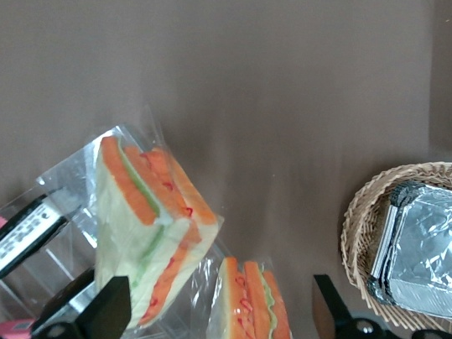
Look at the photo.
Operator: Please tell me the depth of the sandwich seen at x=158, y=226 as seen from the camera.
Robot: 15.6 centimeters.
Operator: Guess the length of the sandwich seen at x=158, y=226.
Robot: 12.7 centimeters.
